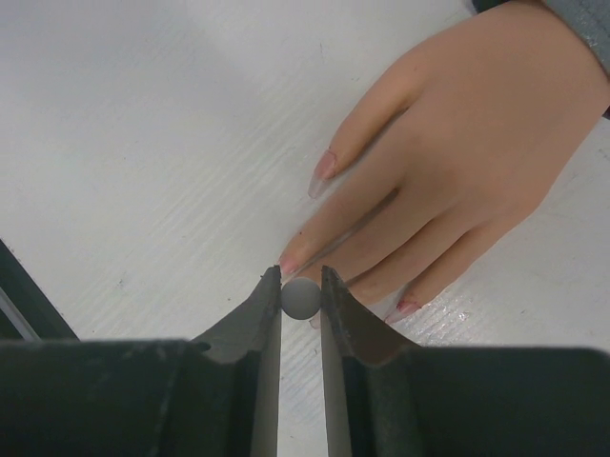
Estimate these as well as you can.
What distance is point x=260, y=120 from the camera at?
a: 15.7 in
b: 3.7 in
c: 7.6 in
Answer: c
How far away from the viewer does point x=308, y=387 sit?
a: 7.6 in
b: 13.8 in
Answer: a
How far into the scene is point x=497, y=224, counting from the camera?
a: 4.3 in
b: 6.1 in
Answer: b
